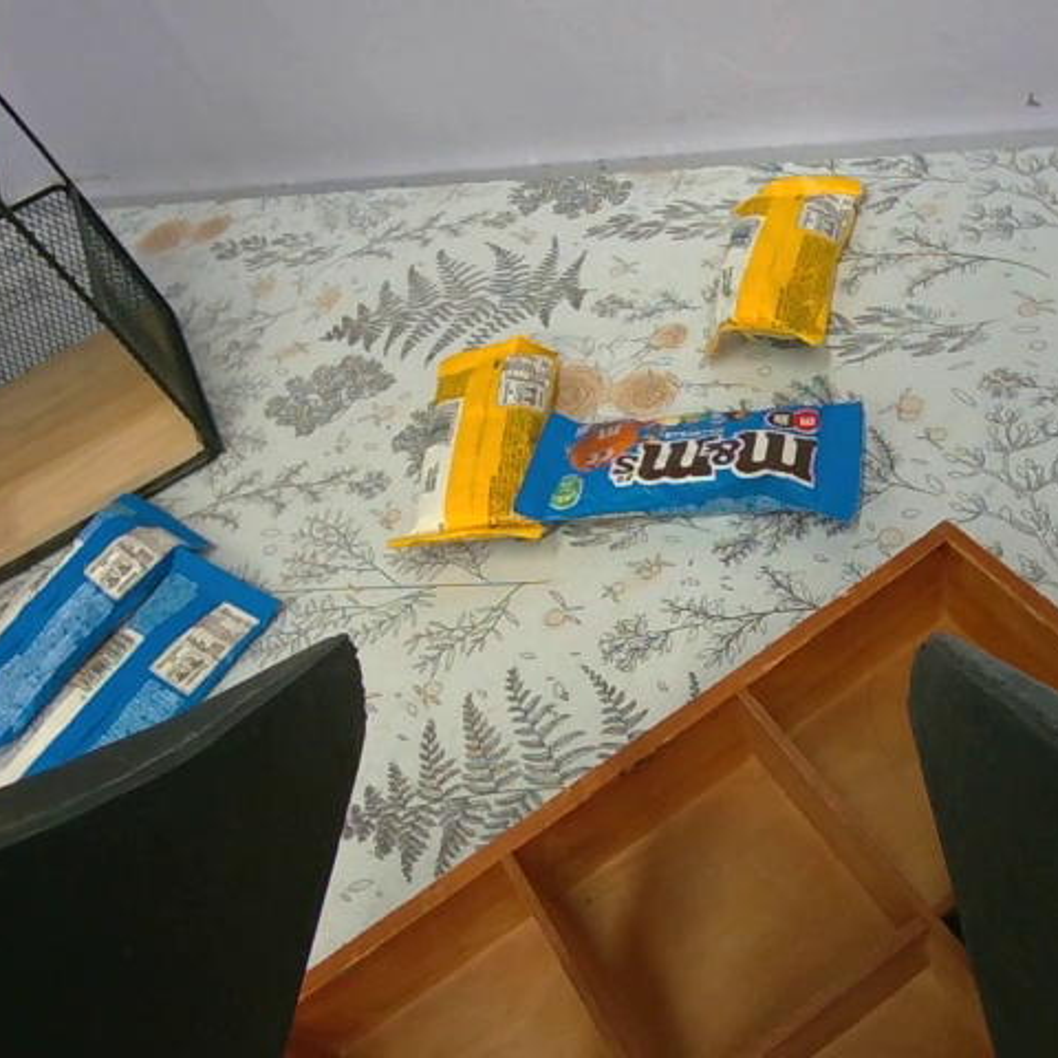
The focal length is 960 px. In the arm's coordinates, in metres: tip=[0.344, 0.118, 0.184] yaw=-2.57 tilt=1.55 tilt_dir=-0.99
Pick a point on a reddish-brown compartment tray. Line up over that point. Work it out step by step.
Reddish-brown compartment tray: at (757, 862)
Spot straight below the gripper: (791, 958)
Gap right in the picture ≈ -0.008 m
Gap up in the picture ≈ 0.029 m
Picture right, in the arm's axes = (cos(yaw), sin(yaw)) = (cos(-2.57), sin(-2.57)) = (-0.841, -0.541)
Picture up, in the arm's axes = (-sin(yaw), cos(yaw)) = (0.541, -0.841)
Move = gap right × picture right + gap up × picture up = -0.008 × (-0.841, -0.541) + 0.029 × (0.541, -0.841) = (0.022, -0.020) m
New position = tip + move = (0.344, 0.118) + (0.022, -0.020) = (0.366, 0.098) m
Length of the move = √(0.022² + (-0.020)²) = 0.030 m
Lined up before moving (within 0.02 m)? 0.030 ≥ 0.02, so no
